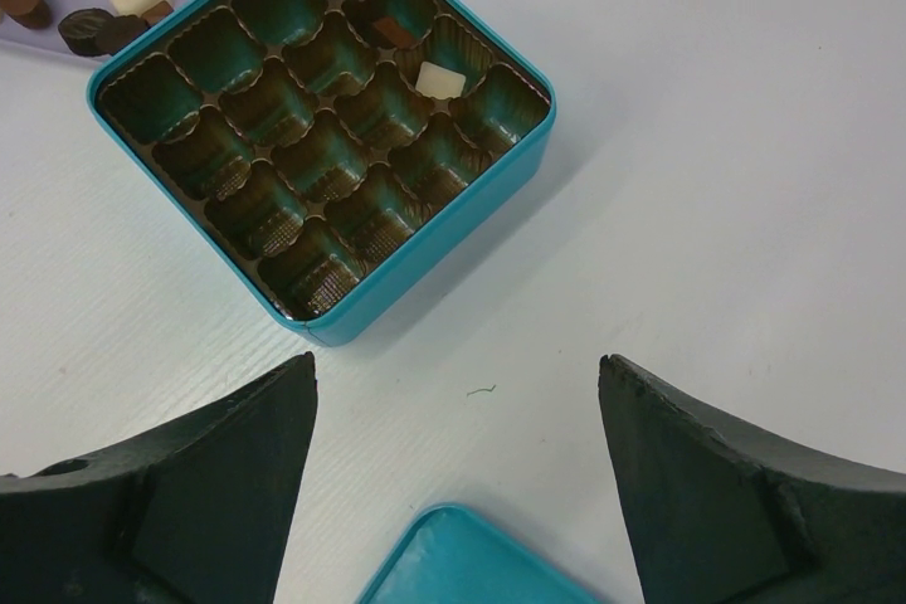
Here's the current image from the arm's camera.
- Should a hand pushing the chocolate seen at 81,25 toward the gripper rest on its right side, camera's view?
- No.
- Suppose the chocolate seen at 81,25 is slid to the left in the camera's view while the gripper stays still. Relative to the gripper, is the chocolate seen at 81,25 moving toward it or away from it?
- Away from it.
